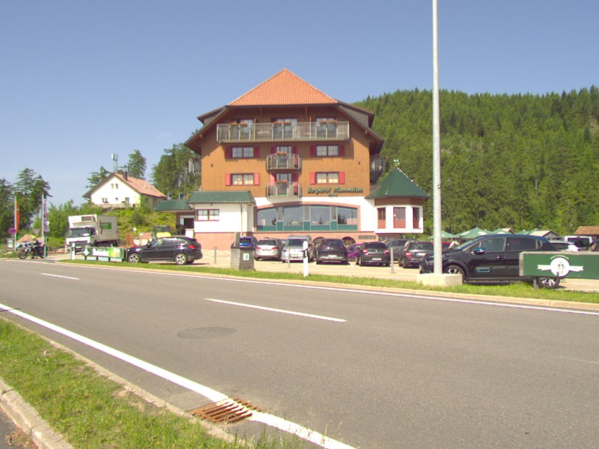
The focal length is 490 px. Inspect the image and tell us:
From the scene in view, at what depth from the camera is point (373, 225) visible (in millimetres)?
51952

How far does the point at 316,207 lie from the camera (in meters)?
52.6

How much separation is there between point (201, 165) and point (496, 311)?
4767 cm

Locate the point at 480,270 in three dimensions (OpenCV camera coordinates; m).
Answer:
(4.95, 1.21, 13.29)

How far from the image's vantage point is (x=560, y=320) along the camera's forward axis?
25.5 feet

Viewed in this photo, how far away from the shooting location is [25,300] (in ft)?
37.5

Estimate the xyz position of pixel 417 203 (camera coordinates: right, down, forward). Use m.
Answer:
(12.34, -2.10, 51.09)

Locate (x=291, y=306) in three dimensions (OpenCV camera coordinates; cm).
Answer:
(-16, 162, 1003)

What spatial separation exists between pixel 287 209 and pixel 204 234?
9024 mm

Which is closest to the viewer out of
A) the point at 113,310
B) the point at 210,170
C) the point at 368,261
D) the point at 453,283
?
the point at 113,310

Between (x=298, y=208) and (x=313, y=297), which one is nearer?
(x=313, y=297)

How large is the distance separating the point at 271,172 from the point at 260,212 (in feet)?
14.2

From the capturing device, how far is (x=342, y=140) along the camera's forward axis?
5116cm

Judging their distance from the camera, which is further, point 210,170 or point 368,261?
point 210,170

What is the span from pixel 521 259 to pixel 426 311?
288 centimetres

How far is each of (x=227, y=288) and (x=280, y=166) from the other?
38.5 metres

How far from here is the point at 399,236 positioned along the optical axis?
5167cm

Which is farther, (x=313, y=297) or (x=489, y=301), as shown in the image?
(x=313, y=297)

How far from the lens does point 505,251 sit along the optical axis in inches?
527

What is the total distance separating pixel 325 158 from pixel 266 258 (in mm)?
22010

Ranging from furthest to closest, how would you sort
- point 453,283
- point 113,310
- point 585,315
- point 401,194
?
point 401,194, point 453,283, point 113,310, point 585,315

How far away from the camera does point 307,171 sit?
5270cm

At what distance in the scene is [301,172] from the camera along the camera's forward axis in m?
52.8
